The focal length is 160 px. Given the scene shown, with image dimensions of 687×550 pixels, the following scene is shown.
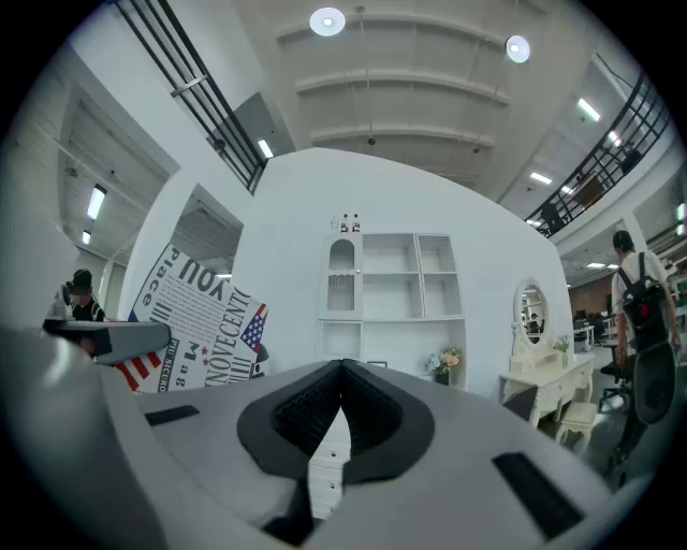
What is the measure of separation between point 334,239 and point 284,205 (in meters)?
0.98

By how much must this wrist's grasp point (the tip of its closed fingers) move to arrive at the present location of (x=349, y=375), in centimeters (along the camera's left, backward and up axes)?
(-1.0, 1.3, -0.9)

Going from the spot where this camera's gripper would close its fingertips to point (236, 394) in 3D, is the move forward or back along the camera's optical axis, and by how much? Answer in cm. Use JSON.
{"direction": "back", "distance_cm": 5.2}

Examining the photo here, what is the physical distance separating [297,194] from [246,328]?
194.3cm

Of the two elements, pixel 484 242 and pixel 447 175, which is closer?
pixel 484 242

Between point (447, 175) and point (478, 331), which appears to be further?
point (447, 175)

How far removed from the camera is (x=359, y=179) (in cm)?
173.7

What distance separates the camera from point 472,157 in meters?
3.74

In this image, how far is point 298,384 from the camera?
0.07 m

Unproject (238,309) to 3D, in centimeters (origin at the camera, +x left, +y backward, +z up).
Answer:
(14.8, -20.1, -4.6)

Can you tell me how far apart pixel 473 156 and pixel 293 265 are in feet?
21.17

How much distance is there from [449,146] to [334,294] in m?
5.84

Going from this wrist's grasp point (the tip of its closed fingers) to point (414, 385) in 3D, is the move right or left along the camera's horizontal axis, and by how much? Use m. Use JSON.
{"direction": "right", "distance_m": 0.042}

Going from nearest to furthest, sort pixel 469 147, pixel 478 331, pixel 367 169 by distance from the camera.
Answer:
1. pixel 478 331
2. pixel 367 169
3. pixel 469 147

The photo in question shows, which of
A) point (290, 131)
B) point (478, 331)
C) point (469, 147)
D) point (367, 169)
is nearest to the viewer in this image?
point (478, 331)

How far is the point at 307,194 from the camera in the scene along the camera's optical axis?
1.75m

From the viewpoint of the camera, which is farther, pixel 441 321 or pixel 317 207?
pixel 317 207

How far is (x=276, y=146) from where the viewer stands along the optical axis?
2822 mm

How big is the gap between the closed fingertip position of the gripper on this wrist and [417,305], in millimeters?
1135

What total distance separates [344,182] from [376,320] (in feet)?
5.24

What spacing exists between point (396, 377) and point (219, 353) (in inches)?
8.18

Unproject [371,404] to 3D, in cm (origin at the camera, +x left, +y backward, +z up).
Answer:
(-1.4, -7.0, -6.5)

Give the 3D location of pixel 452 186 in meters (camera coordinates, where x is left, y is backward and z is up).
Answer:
(-1.287, -1.584, 1.089)

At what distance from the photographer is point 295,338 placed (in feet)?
4.10

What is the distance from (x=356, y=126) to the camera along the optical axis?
344.7 centimetres

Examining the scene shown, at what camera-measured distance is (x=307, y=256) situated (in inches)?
57.95

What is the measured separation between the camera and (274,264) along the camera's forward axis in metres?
1.50
